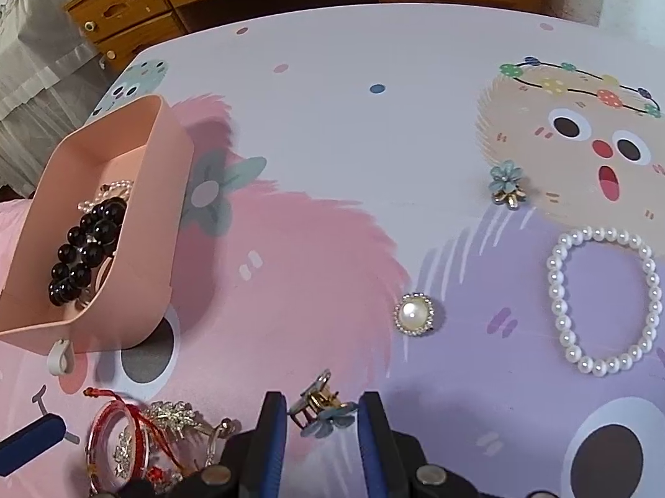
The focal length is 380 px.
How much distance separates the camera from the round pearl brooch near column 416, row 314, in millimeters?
Close to 168 mm.

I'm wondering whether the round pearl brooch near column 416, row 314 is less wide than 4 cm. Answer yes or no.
yes

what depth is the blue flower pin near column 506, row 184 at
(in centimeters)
17.0 cm, roughly.

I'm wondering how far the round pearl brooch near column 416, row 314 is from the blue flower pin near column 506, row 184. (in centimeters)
8.3 cm or so.

